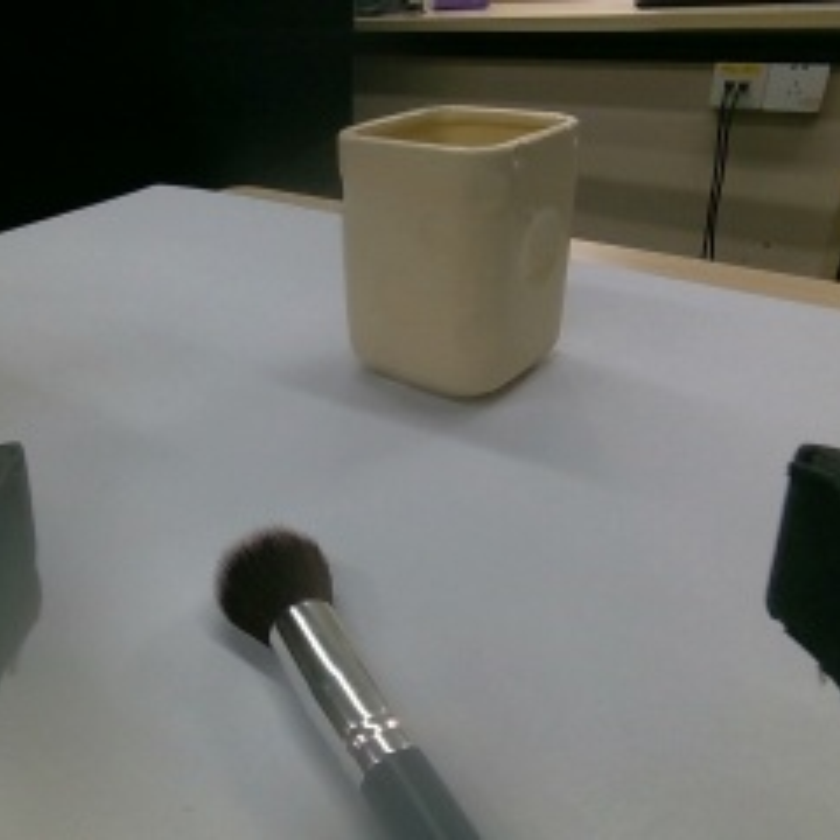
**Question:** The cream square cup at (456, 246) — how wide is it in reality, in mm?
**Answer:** Around 96 millimeters.

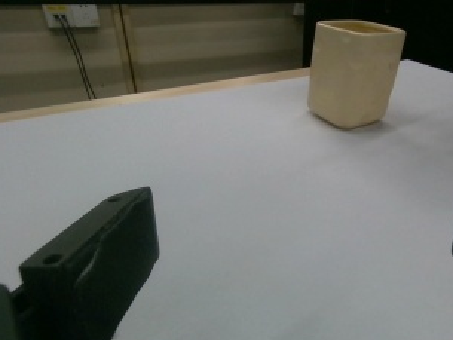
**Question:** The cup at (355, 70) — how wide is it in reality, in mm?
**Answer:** Around 96 millimeters.

